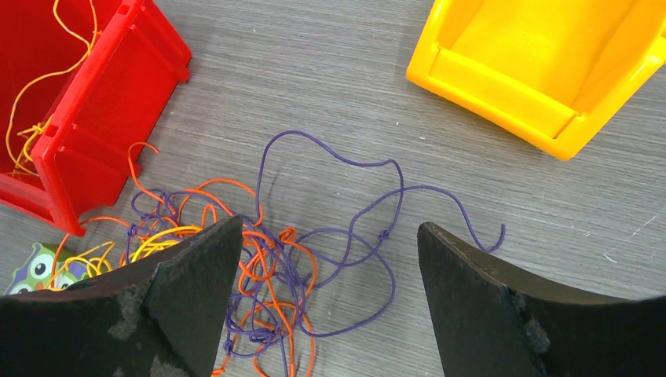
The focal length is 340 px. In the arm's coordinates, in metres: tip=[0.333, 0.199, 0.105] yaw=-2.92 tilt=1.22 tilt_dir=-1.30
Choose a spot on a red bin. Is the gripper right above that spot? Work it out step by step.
Red bin: pixel (103, 102)
Where the gripper would land: (346, 257)
Error right in the image ≈ -0.152 m
Error up in the image ≈ 0.091 m
Image right, in the arm's axes = (cos(yaw), sin(yaw)) = (cos(-2.92), sin(-2.92)) = (-0.976, -0.220)
Image up, in the arm's axes = (-sin(yaw), cos(yaw)) = (0.220, -0.976)
Move = error right × image right + error up × image up = -0.152 × (-0.976, -0.220) + 0.091 × (0.220, -0.976) = (0.168, -0.055) m
New position = tip + move = (0.333, 0.199) + (0.168, -0.055) = (0.501, 0.144) m
Distance to move = √(0.168² + (-0.055)²) = 0.177 m
Lined up (within 0.02 m)? 0.177 ≥ 0.02, so no
